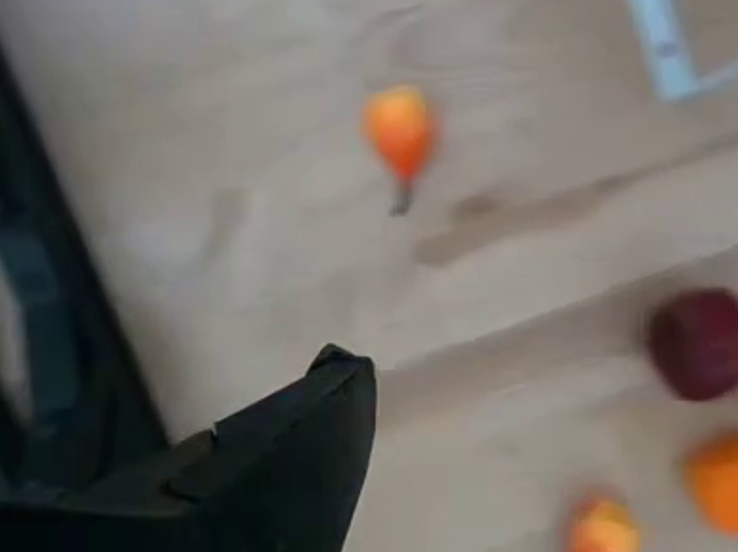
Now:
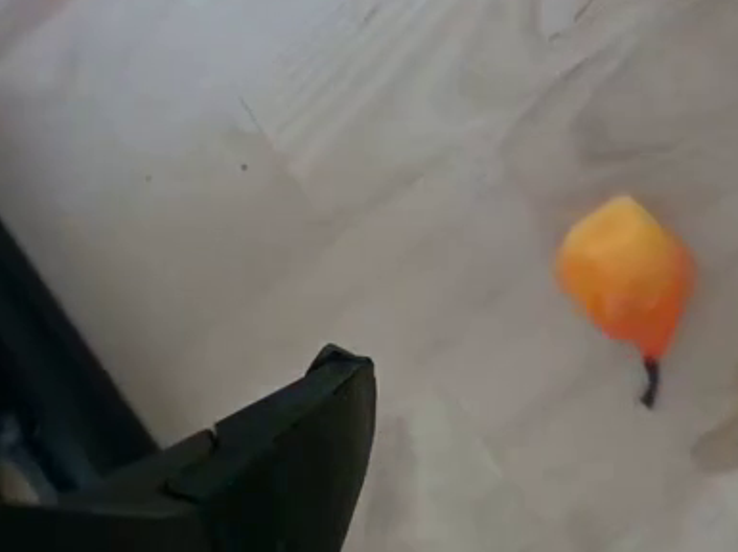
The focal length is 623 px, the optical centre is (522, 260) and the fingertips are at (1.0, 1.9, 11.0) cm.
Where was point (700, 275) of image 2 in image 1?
[442, 145]
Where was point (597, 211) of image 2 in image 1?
[391, 90]
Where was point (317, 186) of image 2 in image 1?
[232, 31]
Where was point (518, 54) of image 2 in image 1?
out of view
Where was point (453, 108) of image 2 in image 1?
[325, 11]
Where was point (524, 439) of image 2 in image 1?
[316, 221]
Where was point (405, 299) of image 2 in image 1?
[265, 118]
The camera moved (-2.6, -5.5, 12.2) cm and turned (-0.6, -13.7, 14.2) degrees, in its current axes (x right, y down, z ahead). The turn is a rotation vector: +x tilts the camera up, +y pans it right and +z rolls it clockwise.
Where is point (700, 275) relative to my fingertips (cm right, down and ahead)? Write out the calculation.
Match in image 1: (442, 145)
Lens distortion: small
Corrected for the turn = (442, 145) rotated by (0.6, 13.7, -14.2) degrees = (564, 144)
Parallax in x = 564 - 700 = -136 px
Pixels from centre = 564 - 522 = 42 px
Depth = (focal length × move right - pixels from centre × move ahead) / parallax = (623 × (-2.6) - 42 × 12.2) / (-136) = (-1619.8 - 512.4) / (-136) = -2132.2 / (-136) = 15.7 cm
Right of the camera = (x - centre x) × depth / focal length = (700 - 522) × 15.7 / 623 = 4.5 cm
Down from the camera = (y - centre y) × depth / focal length = (275 - 260) × 15.7 / 623 = 0.4 cm
From the fingertips = (right, down, depth) - fingertips = (4.5, 0.4, 15.7) - (1.0, 1.9, 11.0) = (3.5, -1.5, 4.7) cm
Is that point where the fingertips would close? no
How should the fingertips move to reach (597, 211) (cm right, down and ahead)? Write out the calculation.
Match in image 1: (391, 90)
Lens distortion: small
Corrected for the turn = (391, 90) rotated by (0.6, 13.7, -14.2) degrees = (503, 106)
Parallax in y = 106 - 211 = -105 px
Pixels from centre = 106 - 260 = -154 px
Depth = (focal length × move down - pixels from centre × move ahead) / parallax = (623 × (-5.5) - (-154) × 12.2) / (-105) = (-3426.5 - (-1878.8)) / (-105) = -1547.7 / (-105) = 14.7 cm
Right of the camera = (x - centre x) × depth / focal length = (597 - 522) × 14.7 / 623 = 1.8 cm
Down from the camera = (y - centre y) × depth / focal length = (211 - 260) × 14.7 / 623 = -1.2 cm
From the fingertips = (right, down, depth) - fingertips = (1.8, -1.2, 14.7) - (1.0, 1.9, 11.0) = (0.8, -3.1, 3.7) cm
Is that point where the fingertips would close? no
